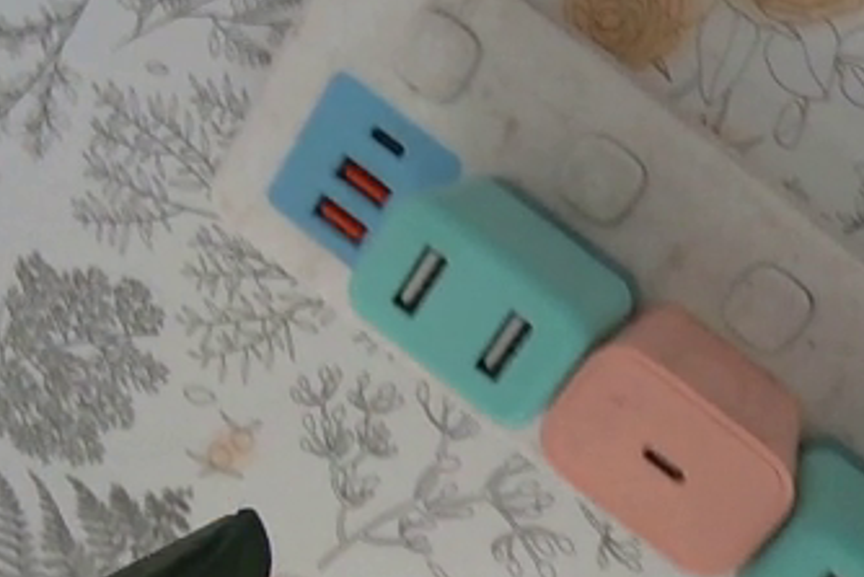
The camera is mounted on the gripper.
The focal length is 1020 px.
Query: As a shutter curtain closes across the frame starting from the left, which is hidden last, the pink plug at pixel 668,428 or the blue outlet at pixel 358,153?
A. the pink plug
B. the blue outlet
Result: A
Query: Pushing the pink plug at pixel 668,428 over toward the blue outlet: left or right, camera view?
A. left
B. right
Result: A
